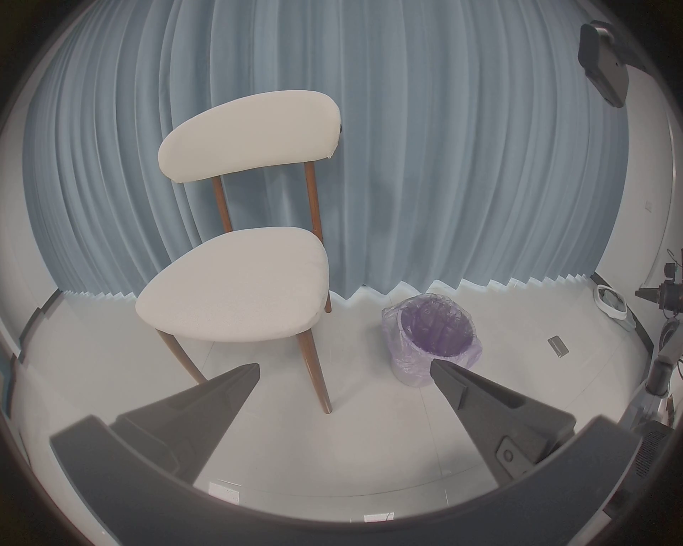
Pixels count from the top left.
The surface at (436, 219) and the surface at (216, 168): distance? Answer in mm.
roughly 770 mm
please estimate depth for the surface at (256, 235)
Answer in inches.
18.5 in.
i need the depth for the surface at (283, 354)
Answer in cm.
Around 65.5 cm.
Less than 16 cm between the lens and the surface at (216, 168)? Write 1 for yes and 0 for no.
0
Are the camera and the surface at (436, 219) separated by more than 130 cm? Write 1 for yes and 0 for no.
0
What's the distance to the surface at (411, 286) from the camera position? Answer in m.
The camera is 0.967 m from the surface at (411, 286).
